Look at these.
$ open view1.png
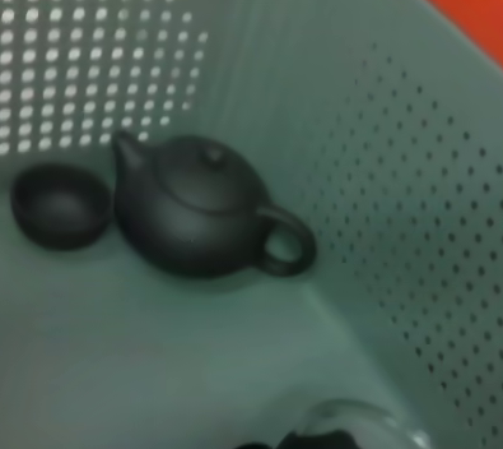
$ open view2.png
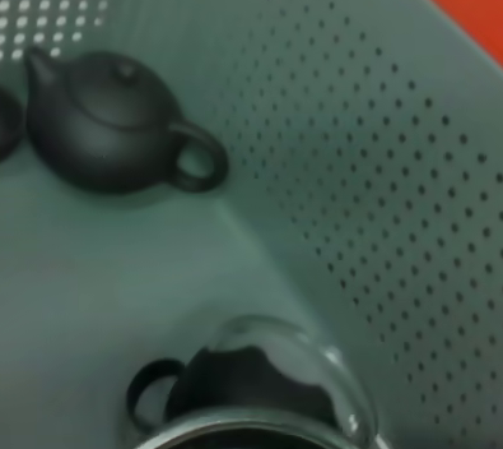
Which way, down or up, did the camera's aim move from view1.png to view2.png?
Down
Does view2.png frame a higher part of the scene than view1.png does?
No
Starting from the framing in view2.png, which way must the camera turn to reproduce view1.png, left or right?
Left
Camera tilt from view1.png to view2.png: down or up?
Down
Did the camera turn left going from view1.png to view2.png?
No
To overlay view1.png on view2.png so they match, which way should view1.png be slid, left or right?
Left
